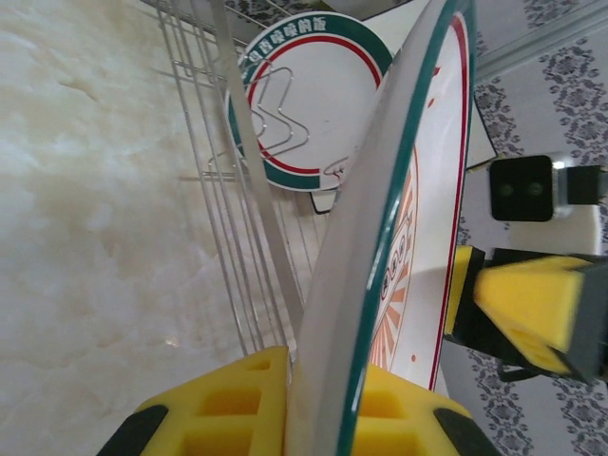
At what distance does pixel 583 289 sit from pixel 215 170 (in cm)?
31.9

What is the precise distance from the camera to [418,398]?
6.7 centimetres

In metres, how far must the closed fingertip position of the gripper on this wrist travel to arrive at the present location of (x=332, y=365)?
0.04

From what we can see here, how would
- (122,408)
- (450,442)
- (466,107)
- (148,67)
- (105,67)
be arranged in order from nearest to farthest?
(450,442) < (466,107) < (122,408) < (105,67) < (148,67)

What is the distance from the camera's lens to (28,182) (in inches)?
9.60

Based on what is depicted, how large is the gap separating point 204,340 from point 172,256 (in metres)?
0.08

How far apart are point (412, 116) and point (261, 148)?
0.34m

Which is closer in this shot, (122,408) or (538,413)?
(122,408)

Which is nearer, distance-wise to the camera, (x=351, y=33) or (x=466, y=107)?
(x=466, y=107)

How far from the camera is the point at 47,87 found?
27.0 cm

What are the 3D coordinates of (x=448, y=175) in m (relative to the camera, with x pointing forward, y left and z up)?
(0.175, -0.071, 0.026)

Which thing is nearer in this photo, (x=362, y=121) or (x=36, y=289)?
(x=36, y=289)

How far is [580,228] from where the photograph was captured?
21.6cm

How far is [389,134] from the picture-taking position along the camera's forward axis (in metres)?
0.06

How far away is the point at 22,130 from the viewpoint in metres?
0.25

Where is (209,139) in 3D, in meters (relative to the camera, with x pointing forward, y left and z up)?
(0.387, 0.092, 0.095)

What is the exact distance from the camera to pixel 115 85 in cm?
31.5

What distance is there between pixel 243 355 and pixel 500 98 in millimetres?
665

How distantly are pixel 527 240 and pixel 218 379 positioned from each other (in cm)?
23.3

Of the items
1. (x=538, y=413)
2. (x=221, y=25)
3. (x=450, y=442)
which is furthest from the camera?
(x=538, y=413)

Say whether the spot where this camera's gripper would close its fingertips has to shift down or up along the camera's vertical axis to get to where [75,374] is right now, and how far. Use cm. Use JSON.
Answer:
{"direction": "down", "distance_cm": 5.8}

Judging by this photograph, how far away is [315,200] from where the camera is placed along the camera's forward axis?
0.45 meters

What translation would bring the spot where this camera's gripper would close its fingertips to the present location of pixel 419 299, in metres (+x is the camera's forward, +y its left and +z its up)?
(0.096, -0.061, -0.001)

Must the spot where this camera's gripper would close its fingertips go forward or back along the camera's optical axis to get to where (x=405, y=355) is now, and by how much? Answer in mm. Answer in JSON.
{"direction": "forward", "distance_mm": 97}

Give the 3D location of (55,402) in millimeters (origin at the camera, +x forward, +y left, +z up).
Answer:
(225, 147, -104)

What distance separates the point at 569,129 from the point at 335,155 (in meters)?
0.52

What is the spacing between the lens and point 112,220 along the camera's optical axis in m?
0.28
